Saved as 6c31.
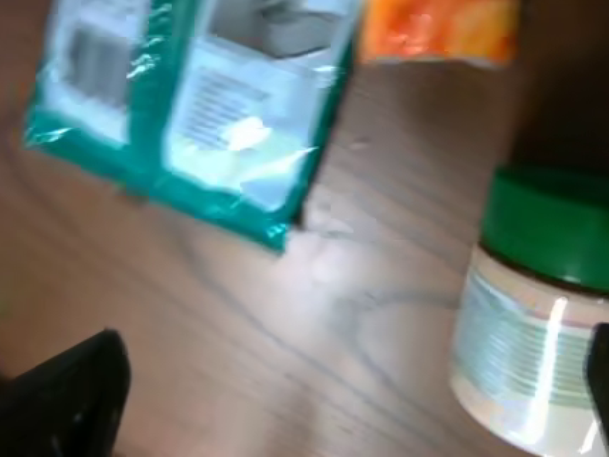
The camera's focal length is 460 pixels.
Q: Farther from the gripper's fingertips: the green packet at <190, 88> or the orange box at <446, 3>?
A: green packet
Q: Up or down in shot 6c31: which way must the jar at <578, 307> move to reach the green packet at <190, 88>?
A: up
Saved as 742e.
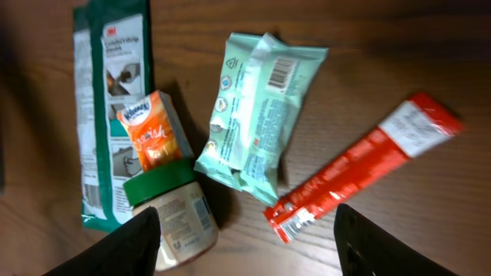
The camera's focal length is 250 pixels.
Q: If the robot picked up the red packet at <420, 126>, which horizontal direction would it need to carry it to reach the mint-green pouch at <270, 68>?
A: left
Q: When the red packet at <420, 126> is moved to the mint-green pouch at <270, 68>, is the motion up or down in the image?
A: up
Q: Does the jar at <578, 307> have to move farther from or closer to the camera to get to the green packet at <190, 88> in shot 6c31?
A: farther
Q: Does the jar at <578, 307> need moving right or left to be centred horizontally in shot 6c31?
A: left
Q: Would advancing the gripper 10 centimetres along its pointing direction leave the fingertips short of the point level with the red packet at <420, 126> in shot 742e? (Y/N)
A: N
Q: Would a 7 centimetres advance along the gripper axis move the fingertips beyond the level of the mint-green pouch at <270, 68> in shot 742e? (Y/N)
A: N
